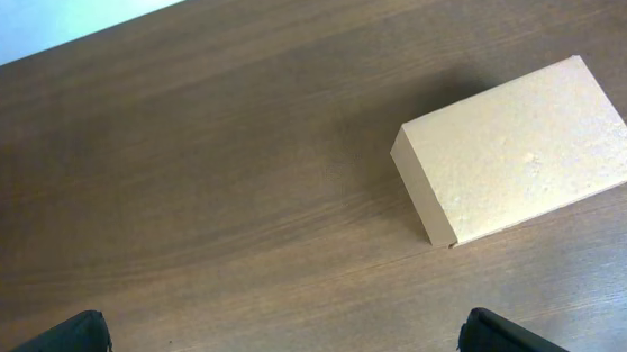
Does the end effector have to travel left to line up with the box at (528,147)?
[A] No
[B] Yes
A
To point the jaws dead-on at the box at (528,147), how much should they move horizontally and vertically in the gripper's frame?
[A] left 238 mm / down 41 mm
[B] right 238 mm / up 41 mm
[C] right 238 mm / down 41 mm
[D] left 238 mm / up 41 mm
C
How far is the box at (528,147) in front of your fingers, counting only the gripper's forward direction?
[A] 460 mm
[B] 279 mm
B
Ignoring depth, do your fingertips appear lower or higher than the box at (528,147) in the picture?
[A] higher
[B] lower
B
